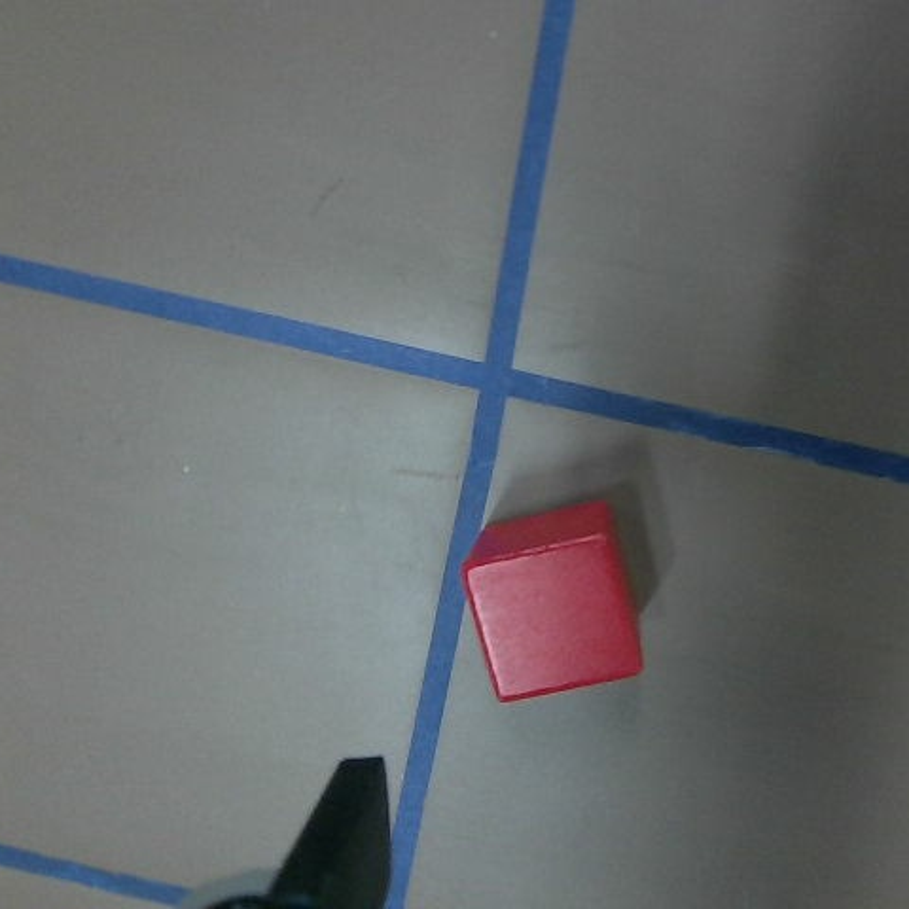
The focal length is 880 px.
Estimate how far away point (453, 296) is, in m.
0.310
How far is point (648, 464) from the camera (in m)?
0.318
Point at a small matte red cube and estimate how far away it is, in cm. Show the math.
Position in the image: (544, 576)
Edge pixels: (531, 517), (571, 688)
Span in pixels = √((571 − 531)² + (688 − 517)²) = 176 px
Real span ≈ 6.1 cm
Depth = focal length × real span ÷ span in pixels = 880 × 6.1 ÷ 176 = 30.5 cm
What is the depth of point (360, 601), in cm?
33.1
